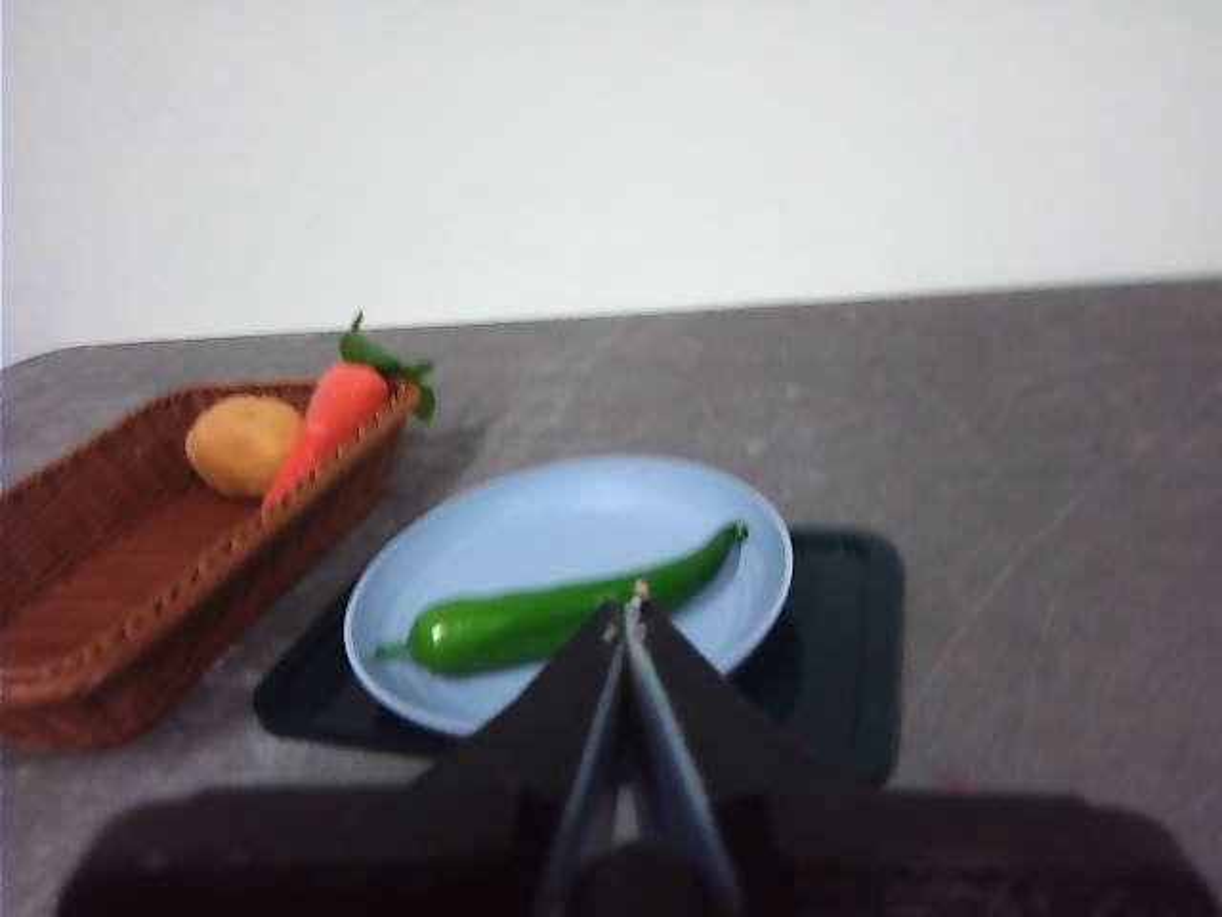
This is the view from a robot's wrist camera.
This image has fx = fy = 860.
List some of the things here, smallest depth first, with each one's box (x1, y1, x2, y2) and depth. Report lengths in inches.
1. black tray: [254, 527, 903, 785], 13.7 in
2. green chili pepper: [376, 522, 748, 674], 13.9 in
3. light blue plate: [344, 455, 792, 736], 18.1 in
4. brown basket: [0, 380, 418, 751], 18.8 in
5. yellow potato: [185, 395, 302, 499], 19.6 in
6. orange carrot: [262, 361, 390, 510], 19.7 in
7. green chili pepper: [340, 313, 435, 420], 21.5 in

